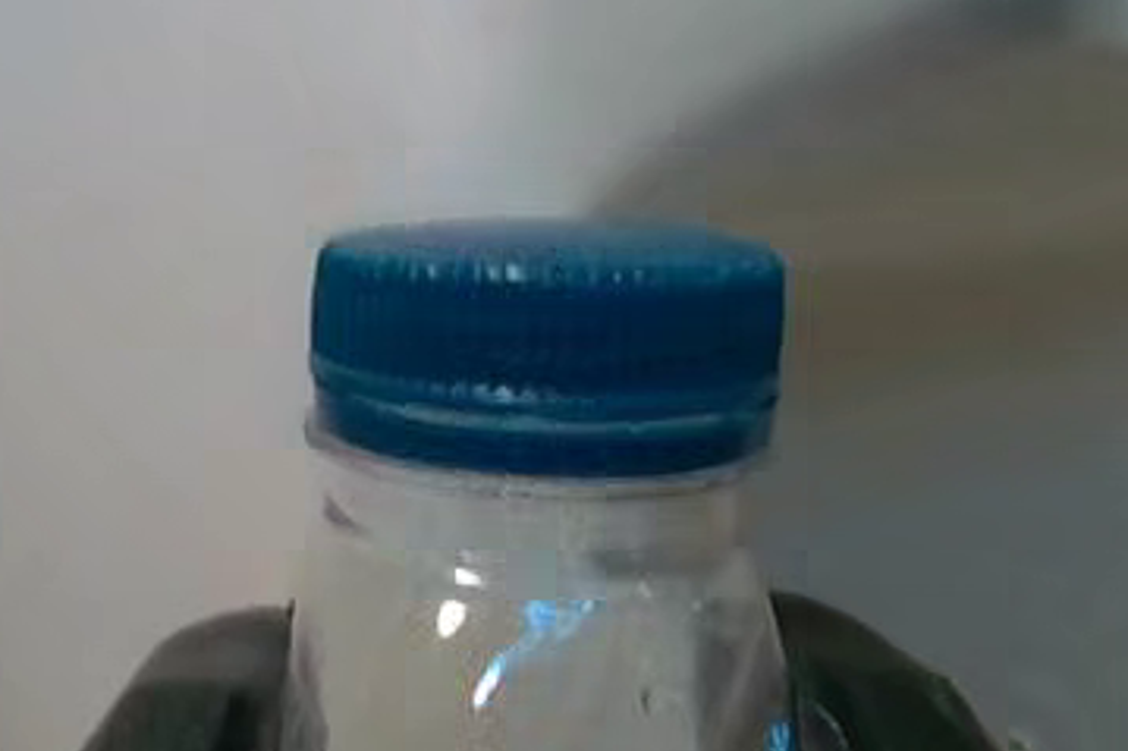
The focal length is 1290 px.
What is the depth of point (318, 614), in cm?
8.1
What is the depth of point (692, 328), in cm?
7.0
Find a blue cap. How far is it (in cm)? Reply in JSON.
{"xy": [554, 350], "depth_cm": 6.9}
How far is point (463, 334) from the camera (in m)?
0.070
